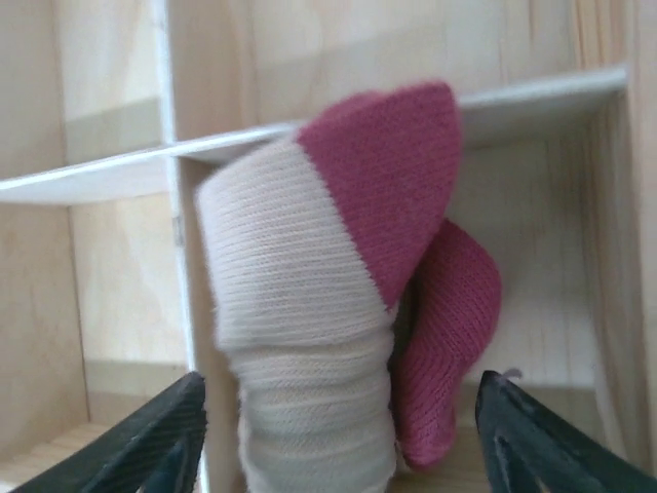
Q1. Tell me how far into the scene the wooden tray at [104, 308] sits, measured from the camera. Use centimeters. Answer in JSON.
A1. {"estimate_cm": 18.9}

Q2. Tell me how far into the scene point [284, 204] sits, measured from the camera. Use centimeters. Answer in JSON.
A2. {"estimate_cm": 8.8}

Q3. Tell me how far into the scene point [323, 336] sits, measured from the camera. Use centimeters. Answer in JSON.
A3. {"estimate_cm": 9.0}

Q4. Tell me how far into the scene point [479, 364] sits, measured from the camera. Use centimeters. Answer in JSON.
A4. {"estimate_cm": 12.8}

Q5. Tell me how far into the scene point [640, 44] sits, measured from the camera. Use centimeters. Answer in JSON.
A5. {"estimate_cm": 7.4}

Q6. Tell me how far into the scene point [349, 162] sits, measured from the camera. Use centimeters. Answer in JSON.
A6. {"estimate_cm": 8.3}

